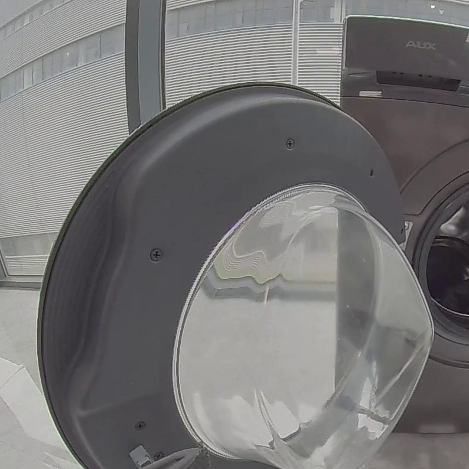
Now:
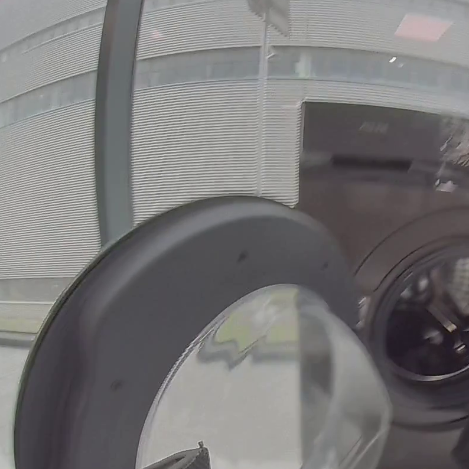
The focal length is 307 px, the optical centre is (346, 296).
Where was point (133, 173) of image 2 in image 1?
hidden
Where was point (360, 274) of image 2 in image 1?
[404, 194]
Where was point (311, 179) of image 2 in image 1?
[354, 95]
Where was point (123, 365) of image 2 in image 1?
[166, 236]
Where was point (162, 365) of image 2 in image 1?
[207, 244]
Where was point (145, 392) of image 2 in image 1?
[187, 271]
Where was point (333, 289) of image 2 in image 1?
[380, 201]
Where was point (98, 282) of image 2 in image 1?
[148, 146]
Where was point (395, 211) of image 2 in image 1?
[443, 132]
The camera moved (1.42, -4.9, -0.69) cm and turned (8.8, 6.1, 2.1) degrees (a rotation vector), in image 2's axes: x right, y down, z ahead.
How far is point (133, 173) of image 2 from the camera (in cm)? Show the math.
Match in image 1: hidden, so can't triangulate
Estimated depth: about 100.3 cm
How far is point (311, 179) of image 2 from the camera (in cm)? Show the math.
Match in image 1: (354, 95)
Lens distortion: too large to triangulate
Estimated depth: about 43.3 cm
